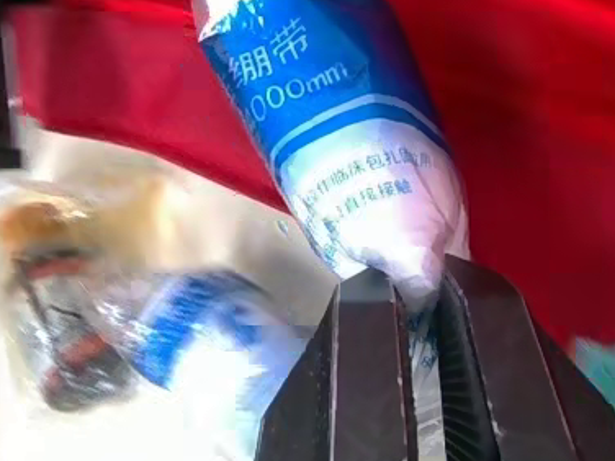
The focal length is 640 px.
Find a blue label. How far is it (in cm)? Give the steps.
Position in the image: (313, 59)
Edges: (240, 111), (406, 45)
Size in the image = √((406 − 240)² + (111 − 45)²) = 179 px
Real size ≈ 3.2 cm
Depth = focal length × real size / size in the image = 640 × 3.2 / 179 = 11.4 cm
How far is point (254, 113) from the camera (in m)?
0.115
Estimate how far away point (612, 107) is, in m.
0.103
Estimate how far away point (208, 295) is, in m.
0.155
